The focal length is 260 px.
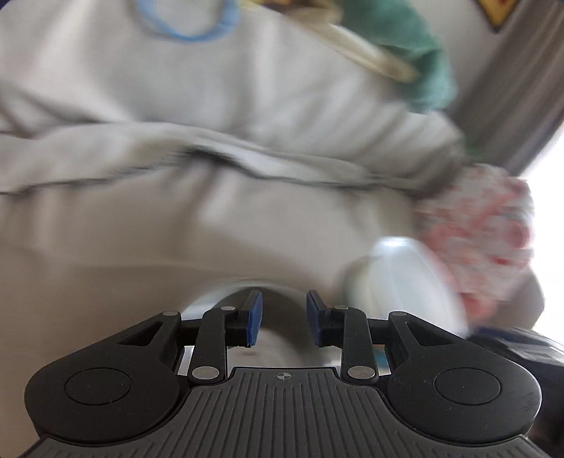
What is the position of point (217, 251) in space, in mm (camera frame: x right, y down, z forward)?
(-81, 23, 318)

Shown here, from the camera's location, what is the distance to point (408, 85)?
0.455 m

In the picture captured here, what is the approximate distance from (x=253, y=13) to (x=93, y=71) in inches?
10.69

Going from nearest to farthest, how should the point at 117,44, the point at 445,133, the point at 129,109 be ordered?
the point at 117,44 < the point at 129,109 < the point at 445,133

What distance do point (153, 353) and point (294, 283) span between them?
0.282m

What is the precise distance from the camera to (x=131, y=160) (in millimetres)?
334

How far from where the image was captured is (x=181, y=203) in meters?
0.337

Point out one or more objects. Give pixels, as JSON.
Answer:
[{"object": "white bowl", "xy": [405, 282]}, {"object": "steel bowl", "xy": [228, 293]}]

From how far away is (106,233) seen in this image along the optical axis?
263 millimetres

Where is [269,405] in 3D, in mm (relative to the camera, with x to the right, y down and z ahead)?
(-3, 39, 50)

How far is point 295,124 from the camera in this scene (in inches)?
19.68

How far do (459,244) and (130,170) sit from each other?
0.702 m

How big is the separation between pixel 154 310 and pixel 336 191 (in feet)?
1.364

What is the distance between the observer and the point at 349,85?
46.7 centimetres

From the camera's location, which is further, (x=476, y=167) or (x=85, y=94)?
(x=476, y=167)

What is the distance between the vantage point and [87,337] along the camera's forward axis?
0.188 meters

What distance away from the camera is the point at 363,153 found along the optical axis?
616mm

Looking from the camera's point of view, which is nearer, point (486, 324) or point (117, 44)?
point (117, 44)
